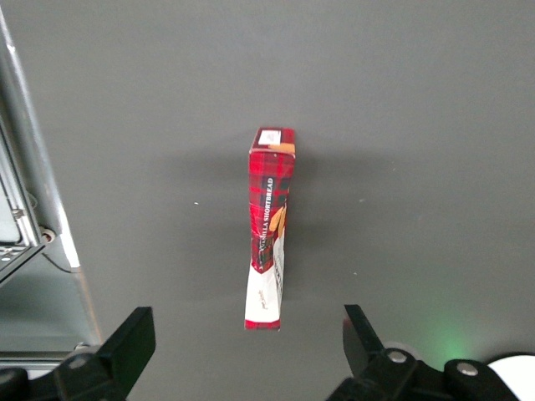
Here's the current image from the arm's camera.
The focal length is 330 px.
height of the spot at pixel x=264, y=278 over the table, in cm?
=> It's 10.7cm up.
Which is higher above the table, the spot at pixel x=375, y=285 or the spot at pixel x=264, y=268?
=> The spot at pixel x=264, y=268 is higher.
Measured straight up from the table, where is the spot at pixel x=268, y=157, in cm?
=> It's 10.3cm up.
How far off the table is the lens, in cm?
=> The camera is at 38.8cm.
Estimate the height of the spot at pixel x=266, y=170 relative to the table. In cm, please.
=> It's 10.6cm up.
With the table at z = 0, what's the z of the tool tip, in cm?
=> The tips are 26.2cm up.
